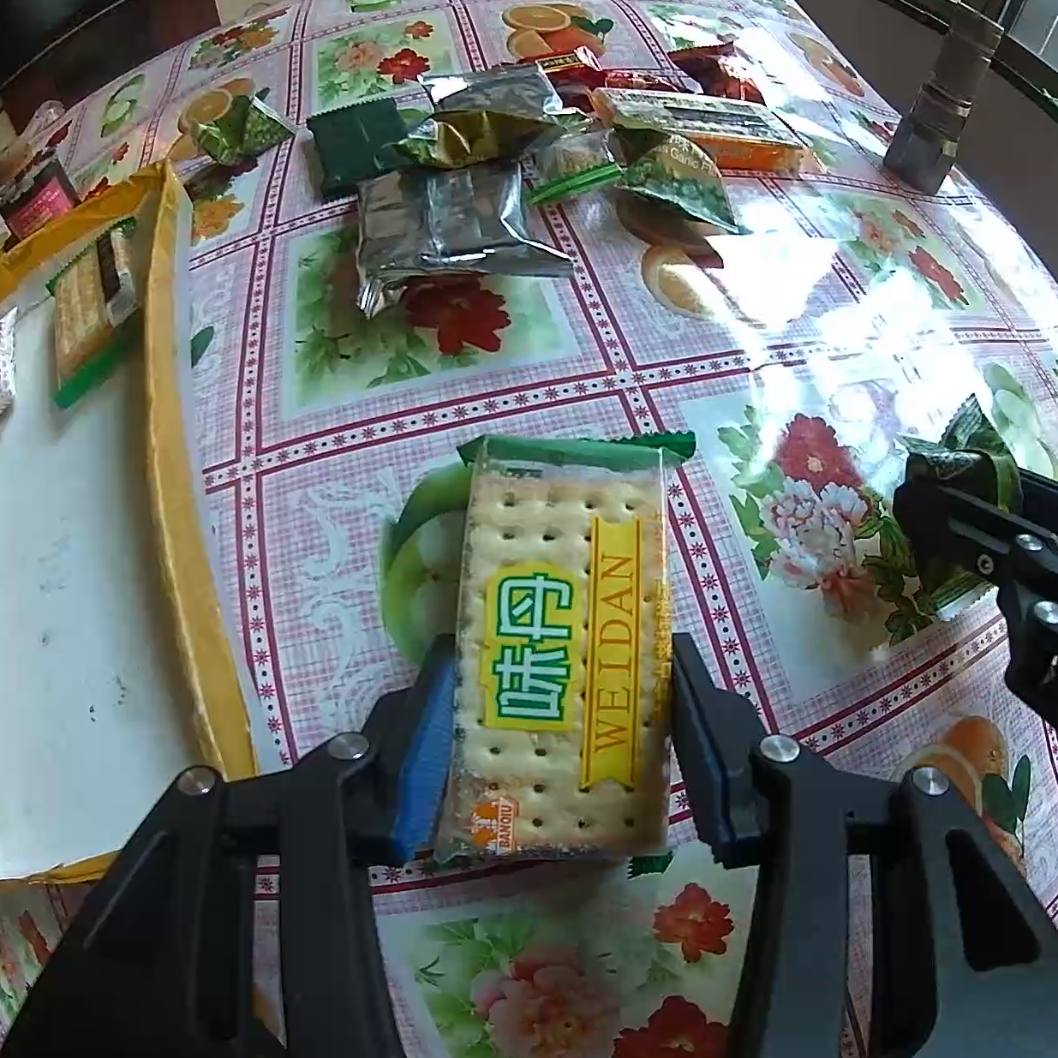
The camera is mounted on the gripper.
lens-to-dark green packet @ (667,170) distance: 0.174 m
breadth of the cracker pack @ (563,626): 0.044 m
